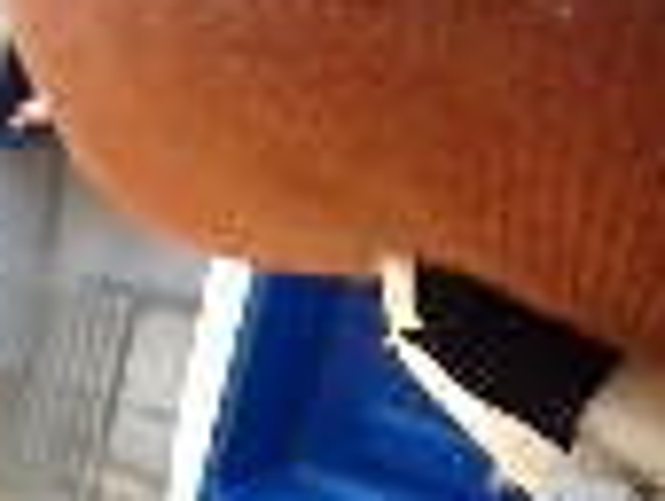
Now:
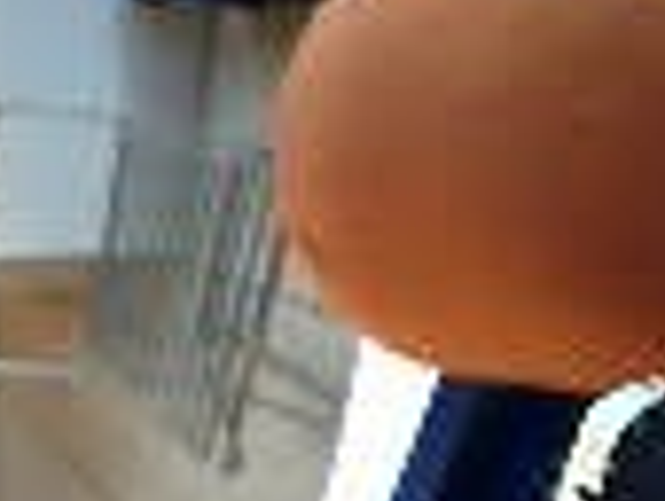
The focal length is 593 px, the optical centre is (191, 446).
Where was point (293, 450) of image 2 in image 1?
out of view
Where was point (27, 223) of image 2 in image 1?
out of view
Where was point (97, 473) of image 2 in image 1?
out of view
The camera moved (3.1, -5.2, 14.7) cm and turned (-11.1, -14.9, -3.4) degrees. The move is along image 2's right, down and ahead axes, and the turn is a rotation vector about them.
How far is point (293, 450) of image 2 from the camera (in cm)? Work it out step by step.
Match in image 1: out of view, so can't triangulate
Depth by eye ≈ 139.0 cm
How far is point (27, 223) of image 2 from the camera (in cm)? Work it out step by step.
Match in image 1: out of view, so can't triangulate
Depth by eye ≈ 118.6 cm
